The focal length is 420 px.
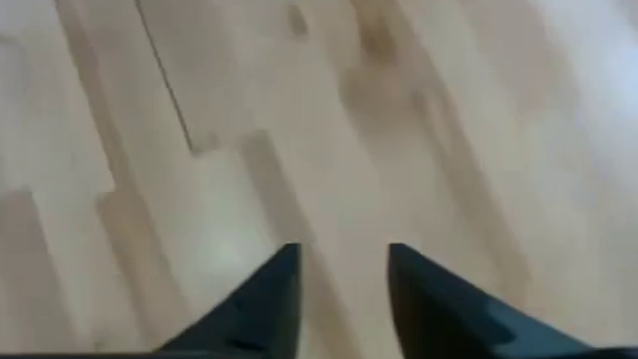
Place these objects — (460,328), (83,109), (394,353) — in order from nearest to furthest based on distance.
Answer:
(460,328)
(394,353)
(83,109)

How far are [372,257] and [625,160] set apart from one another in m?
0.154

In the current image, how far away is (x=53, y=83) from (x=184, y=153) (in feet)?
0.283

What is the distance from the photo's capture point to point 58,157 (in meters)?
0.228

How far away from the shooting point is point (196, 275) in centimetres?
21.8

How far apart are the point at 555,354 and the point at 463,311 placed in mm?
16

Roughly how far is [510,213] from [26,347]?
26.2 centimetres

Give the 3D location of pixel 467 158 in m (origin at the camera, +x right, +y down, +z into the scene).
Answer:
(0.082, -0.011, 0.235)

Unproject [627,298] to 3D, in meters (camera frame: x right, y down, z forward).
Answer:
(0.163, 0.063, 0.221)

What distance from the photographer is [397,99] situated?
0.241 meters

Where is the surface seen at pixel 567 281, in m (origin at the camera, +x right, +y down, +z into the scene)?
(0.132, 0.054, 0.222)

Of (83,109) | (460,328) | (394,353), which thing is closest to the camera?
(460,328)

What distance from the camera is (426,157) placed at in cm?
23.4

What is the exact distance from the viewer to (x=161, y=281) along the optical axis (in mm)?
216

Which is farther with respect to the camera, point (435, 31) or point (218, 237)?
point (435, 31)

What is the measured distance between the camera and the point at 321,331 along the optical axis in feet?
0.701

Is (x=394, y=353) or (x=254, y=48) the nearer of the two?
(x=394, y=353)

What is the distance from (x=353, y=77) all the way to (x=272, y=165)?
6.9 centimetres

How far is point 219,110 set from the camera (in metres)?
0.236

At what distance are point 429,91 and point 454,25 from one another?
0.045 meters

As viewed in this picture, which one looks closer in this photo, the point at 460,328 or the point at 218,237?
the point at 460,328

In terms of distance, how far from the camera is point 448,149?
0.235 meters

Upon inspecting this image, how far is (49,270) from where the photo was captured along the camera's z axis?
216mm
